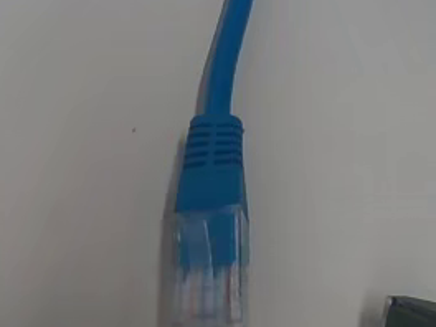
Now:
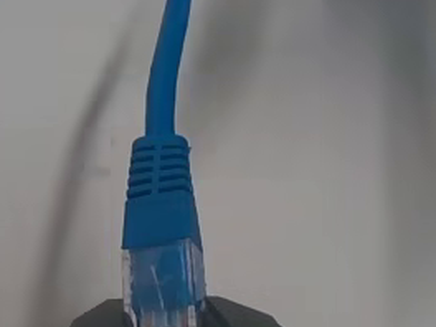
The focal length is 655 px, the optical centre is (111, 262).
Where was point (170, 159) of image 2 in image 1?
on the gripper
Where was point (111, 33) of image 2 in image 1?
out of view
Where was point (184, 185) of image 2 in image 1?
on the gripper
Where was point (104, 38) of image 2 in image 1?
out of view
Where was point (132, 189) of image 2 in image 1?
on the gripper
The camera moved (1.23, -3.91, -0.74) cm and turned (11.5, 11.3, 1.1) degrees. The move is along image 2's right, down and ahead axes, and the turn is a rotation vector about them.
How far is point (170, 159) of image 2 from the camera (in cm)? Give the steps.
Same point in image 1: it moves with the camera, so can't triangulate
Depth by eye ~ 10.7 cm
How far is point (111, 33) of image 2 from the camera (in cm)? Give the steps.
Same point in image 1: out of view, so can't triangulate
Depth by eye ~ 21.6 cm
